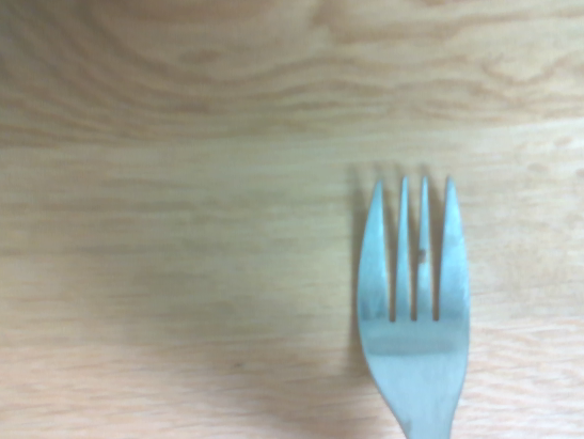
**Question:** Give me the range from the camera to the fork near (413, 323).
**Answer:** 155 millimetres

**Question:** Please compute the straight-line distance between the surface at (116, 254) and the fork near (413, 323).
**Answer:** 76 millimetres

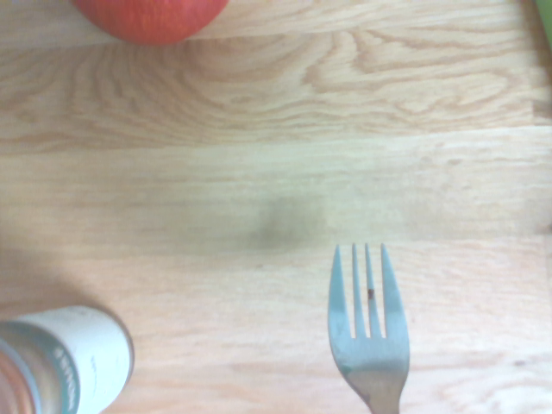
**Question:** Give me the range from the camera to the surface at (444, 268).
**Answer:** 237 millimetres

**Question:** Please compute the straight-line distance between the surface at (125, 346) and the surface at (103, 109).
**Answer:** 108 millimetres

